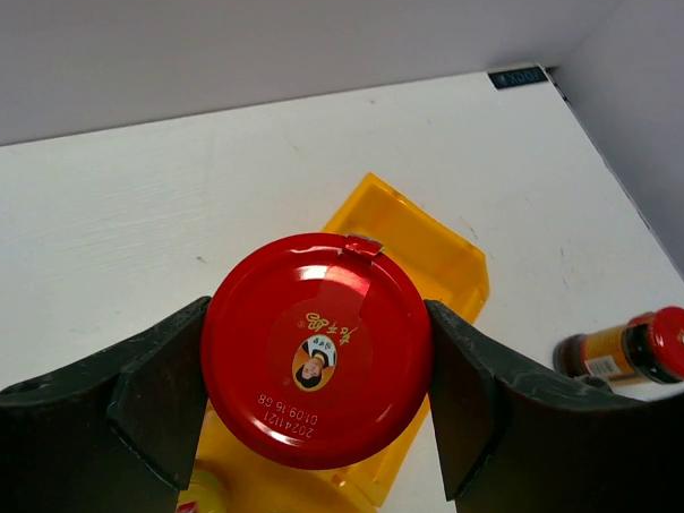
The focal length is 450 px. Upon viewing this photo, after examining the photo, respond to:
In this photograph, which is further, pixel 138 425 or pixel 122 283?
pixel 122 283

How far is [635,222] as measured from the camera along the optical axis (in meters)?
0.625

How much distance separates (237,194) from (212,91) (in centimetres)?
11.5

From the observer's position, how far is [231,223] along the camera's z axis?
459mm

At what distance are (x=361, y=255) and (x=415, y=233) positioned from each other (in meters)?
0.333

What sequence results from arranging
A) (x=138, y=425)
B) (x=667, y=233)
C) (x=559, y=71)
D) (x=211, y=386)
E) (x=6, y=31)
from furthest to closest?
(x=559, y=71) > (x=667, y=233) > (x=6, y=31) > (x=211, y=386) > (x=138, y=425)

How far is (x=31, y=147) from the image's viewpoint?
0.429 meters

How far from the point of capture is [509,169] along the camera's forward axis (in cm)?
59.8

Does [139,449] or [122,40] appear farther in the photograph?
[122,40]

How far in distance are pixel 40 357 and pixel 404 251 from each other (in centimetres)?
35.6

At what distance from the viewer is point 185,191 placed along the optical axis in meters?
0.457

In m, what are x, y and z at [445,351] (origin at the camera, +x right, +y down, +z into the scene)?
(0.027, 0.024, 0.114)

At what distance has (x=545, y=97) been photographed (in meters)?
0.676

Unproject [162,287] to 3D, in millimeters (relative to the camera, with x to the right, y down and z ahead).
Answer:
(-169, 29, 416)

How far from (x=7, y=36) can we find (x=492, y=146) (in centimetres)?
53.4

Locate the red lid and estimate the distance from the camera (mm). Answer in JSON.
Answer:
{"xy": [316, 365], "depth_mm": 122}

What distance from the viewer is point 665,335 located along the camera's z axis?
386 mm

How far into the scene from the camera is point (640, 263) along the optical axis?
597 mm
